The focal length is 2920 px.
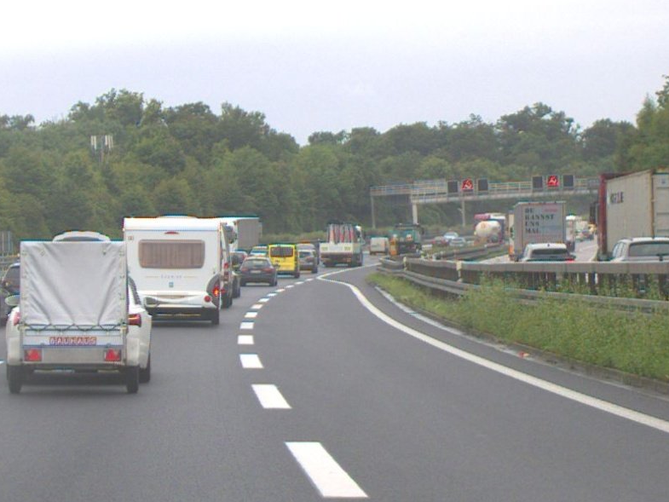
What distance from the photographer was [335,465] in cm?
2238

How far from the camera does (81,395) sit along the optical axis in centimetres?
3326

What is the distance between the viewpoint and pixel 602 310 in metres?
46.7

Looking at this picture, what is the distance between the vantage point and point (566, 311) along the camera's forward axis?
52.0 m

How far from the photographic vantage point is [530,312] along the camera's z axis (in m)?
58.5

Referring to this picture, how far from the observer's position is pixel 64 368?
112 ft
